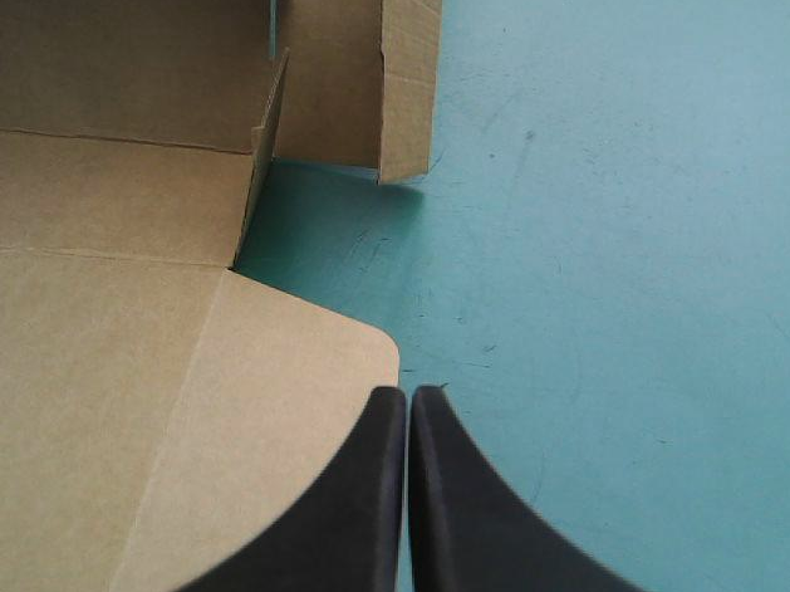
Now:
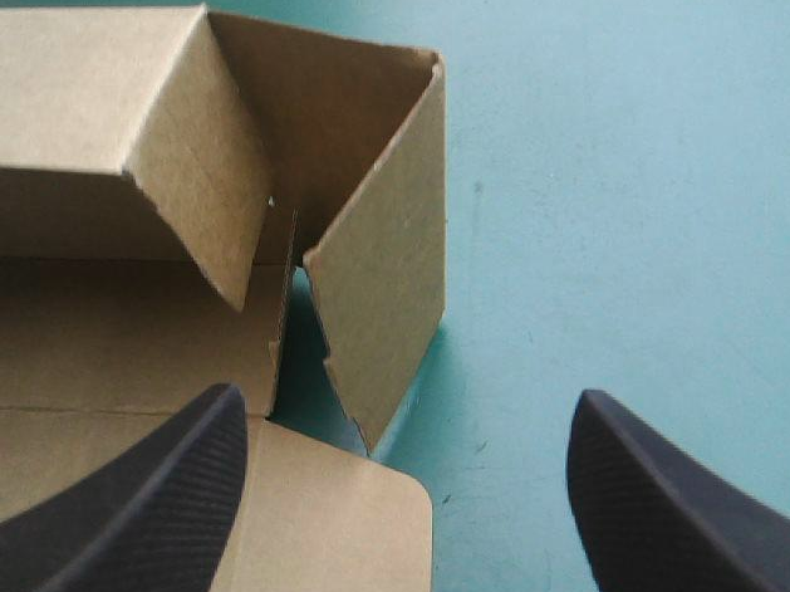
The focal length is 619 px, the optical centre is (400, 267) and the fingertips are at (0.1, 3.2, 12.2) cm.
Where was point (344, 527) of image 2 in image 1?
[304, 366]
